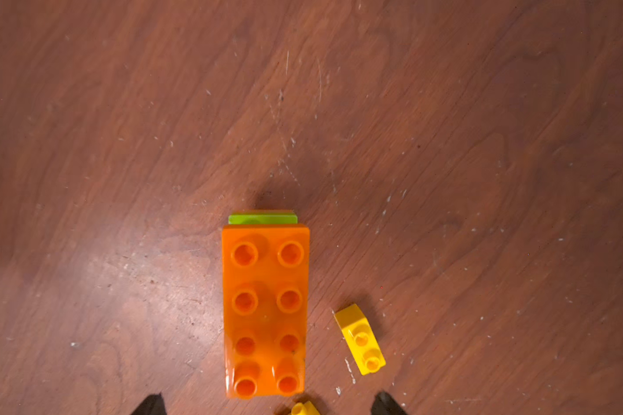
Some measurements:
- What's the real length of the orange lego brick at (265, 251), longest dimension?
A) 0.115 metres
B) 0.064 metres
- B
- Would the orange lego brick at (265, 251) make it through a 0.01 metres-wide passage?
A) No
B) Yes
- A
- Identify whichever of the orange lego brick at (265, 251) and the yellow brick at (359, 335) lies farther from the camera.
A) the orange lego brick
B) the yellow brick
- B
